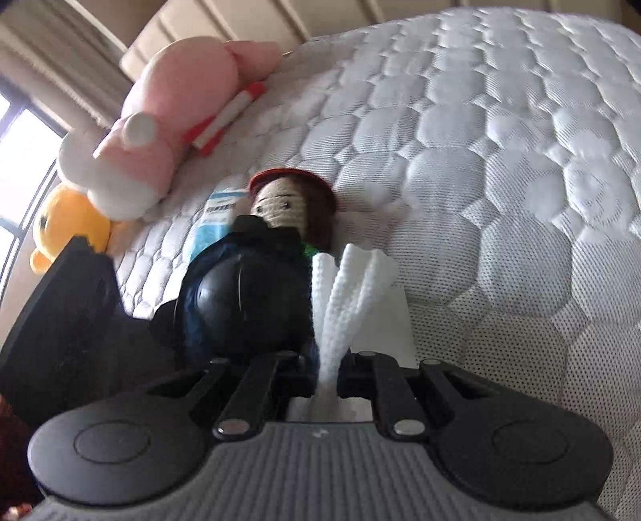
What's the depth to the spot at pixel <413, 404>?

0.064 m

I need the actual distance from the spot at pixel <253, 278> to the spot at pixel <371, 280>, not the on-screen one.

0.056 m

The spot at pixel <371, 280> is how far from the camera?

0.124 m

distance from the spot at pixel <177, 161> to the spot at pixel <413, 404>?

0.554 m

